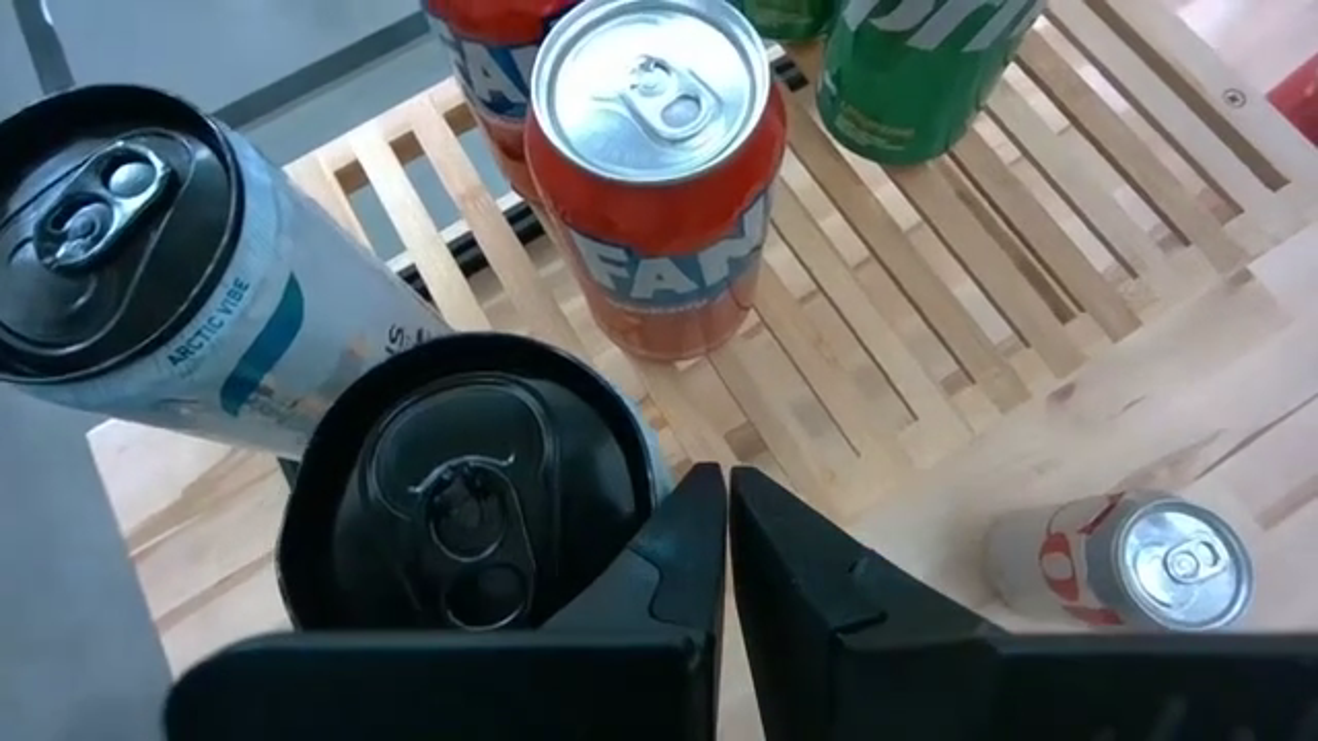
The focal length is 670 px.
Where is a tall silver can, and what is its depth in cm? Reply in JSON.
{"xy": [1115, 562], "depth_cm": 27.7}
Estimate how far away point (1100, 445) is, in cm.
40.6
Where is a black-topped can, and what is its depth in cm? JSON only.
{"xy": [202, 309], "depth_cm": 10.6}
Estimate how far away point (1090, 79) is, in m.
0.288
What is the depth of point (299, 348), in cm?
12.7
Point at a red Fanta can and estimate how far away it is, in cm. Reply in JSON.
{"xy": [655, 126], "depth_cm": 14.6}
